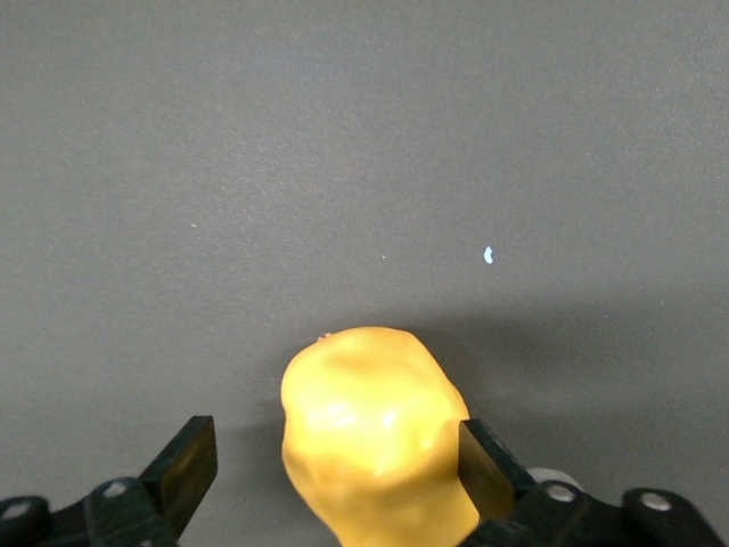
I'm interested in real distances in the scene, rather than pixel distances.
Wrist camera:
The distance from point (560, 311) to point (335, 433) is 11.2 centimeters.
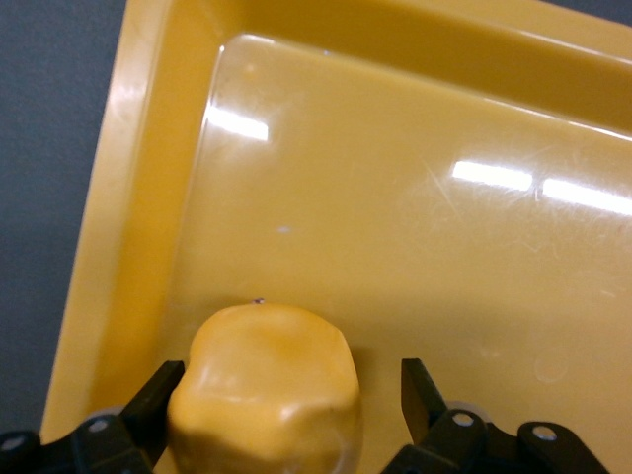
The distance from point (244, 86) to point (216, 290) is 8.6 centimeters.
